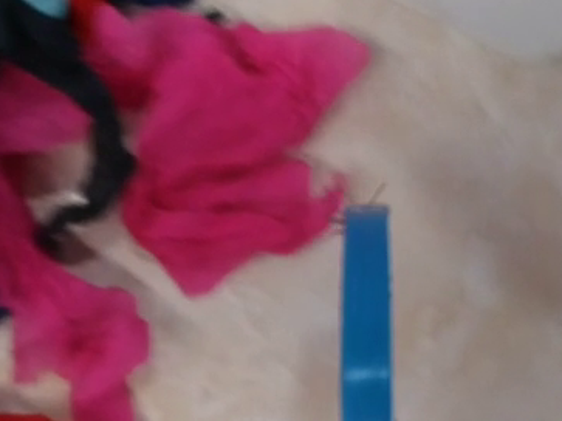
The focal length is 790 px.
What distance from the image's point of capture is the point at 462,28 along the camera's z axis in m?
0.29

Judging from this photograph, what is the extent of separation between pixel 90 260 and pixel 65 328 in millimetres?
30

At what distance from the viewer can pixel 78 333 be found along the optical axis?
238 mm

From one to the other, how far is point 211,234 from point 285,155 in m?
0.04

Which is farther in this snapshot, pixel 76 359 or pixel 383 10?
pixel 383 10

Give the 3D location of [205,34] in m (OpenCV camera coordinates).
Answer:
(-0.023, -0.054, 0.240)

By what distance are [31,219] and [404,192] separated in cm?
12.8

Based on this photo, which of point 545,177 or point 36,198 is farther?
point 545,177

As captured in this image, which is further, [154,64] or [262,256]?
[262,256]

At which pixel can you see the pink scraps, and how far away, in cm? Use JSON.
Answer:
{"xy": [208, 161], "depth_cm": 24.6}

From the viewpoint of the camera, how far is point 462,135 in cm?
29.0

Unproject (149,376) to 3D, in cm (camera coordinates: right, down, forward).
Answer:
(-4.3, 5.4, 25.3)

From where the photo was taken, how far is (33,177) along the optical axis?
0.26 metres

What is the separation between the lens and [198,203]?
0.826ft

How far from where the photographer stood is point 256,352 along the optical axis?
10.27 inches

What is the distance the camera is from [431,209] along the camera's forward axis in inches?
11.09

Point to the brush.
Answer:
(367, 409)

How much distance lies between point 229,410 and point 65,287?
0.221ft

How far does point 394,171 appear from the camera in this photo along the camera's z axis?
0.28 m
